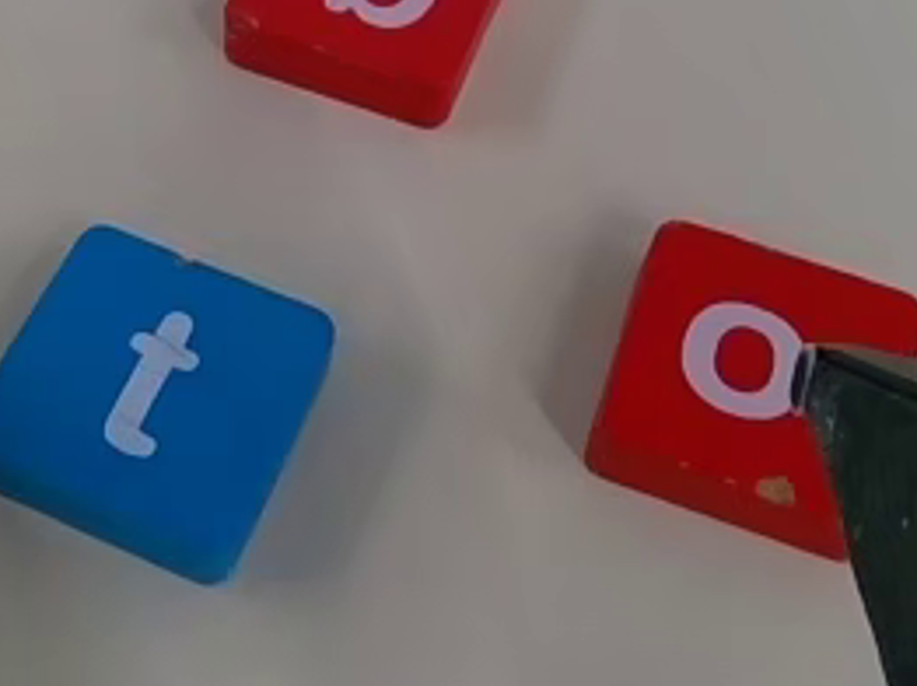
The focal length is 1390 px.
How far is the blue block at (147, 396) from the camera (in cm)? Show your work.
Actual span ≈ 3.1 cm
Opposite edges: (18, 337), (286, 459)
Span in the image = √((286 - 18)² + (459 - 337)²) = 294 px
Distance = focal length · actual span / span in the image = 1390 · 3.1 / 294 = 14.7 cm
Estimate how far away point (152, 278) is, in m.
0.150
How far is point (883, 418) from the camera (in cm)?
9.2
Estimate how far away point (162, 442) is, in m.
0.140
